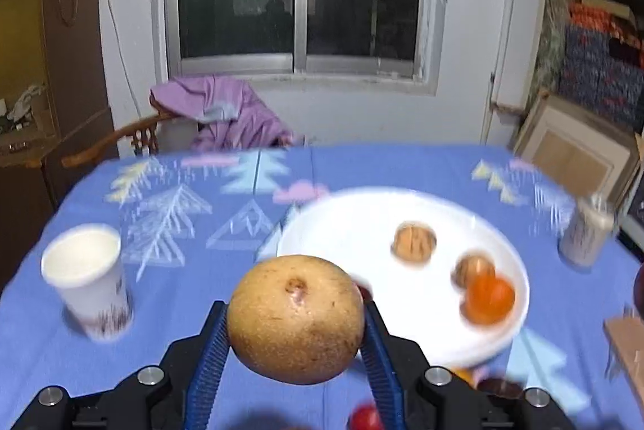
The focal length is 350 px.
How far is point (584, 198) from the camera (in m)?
0.330
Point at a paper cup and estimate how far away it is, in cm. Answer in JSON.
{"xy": [88, 282], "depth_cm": 22.2}
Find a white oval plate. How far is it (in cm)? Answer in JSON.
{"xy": [355, 237], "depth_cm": 38.6}
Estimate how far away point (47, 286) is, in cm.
30.7
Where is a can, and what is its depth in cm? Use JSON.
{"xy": [585, 232], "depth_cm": 32.1}
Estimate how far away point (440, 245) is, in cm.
37.5
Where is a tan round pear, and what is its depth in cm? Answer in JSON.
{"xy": [296, 319], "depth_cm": 9.4}
